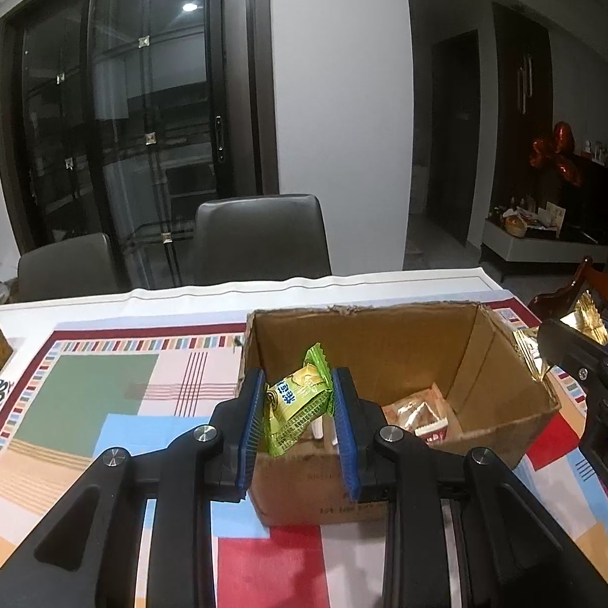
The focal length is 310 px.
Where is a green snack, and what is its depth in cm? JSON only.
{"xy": [298, 403], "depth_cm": 11.1}
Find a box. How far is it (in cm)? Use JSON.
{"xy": [491, 343], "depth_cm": 25.2}
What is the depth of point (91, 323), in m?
0.523
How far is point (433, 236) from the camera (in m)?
2.789
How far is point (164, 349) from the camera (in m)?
0.456
